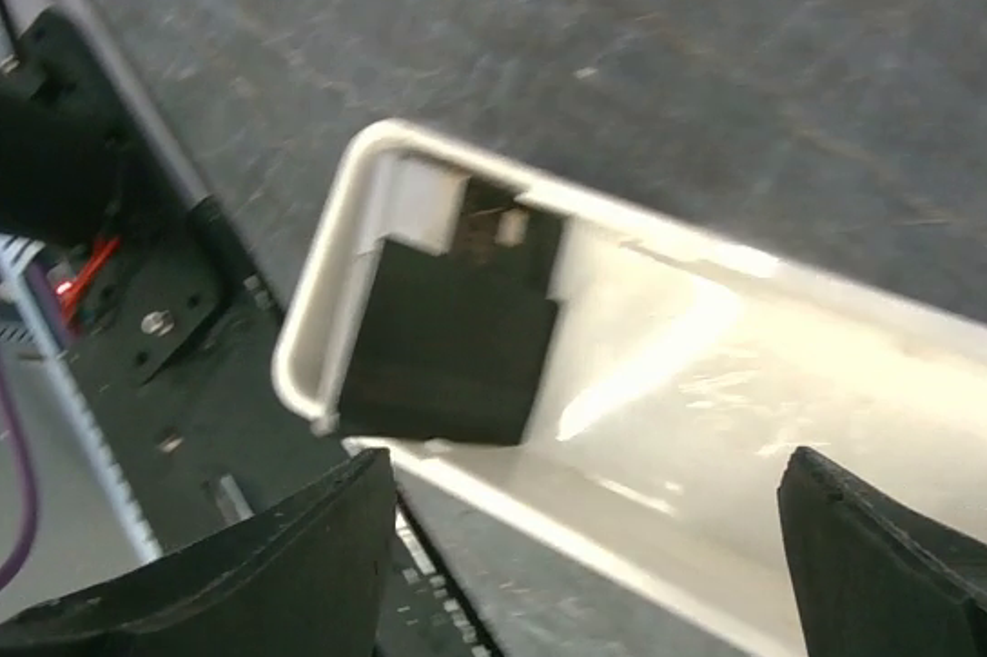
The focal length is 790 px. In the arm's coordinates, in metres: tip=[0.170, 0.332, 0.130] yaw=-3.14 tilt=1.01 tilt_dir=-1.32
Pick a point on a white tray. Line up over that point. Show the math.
White tray: pixel (735, 358)
Spot straight below the gripper: (723, 449)
Offset right in the image ≈ 0.005 m
Offset up in the image ≈ 0.031 m
Image right, in the arm's axes = (cos(yaw), sin(yaw)) = (cos(-3.14), sin(-3.14)) = (-1.000, -0.002)
Image up, in the arm's axes = (-sin(yaw), cos(yaw)) = (0.002, -1.000)
Move = offset right · image right + offset up · image up = 0.005 · (-1.000, -0.002) + 0.031 · (0.002, -1.000) = (-0.005, -0.031) m
New position = tip + move = (0.170, 0.332) + (-0.005, -0.031) = (0.165, 0.301) m
Length of the move = √((-0.005)² + (-0.031)²) = 0.031 m
Lined up already (within 0.02 m)? 0.031 ≥ 0.02, so no
